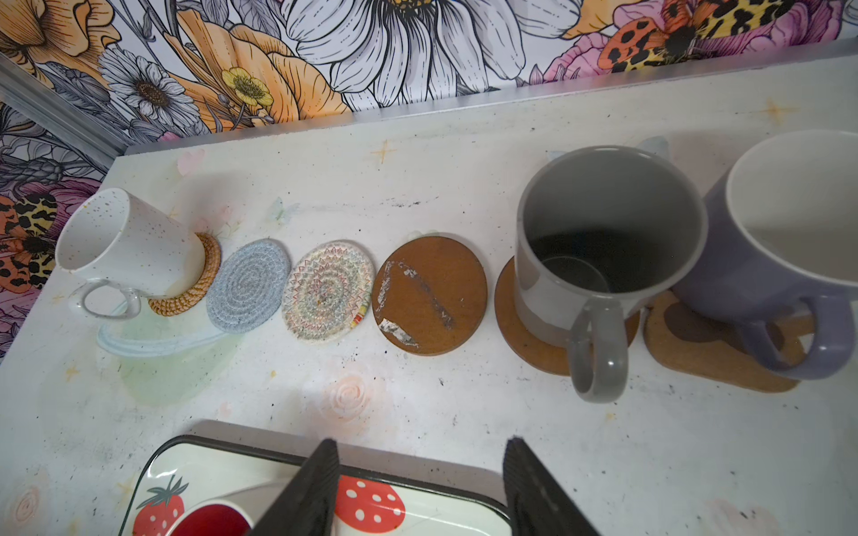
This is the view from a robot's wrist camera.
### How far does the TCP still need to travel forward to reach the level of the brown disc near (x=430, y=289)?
~18.5 cm

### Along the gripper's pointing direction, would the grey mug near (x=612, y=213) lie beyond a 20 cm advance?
No

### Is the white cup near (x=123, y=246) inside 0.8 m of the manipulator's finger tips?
Yes

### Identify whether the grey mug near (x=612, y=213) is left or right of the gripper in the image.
Right

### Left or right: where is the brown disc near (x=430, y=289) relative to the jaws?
Right

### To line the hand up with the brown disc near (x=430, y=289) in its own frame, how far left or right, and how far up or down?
Right: 1.2 cm and down: 4.3 cm

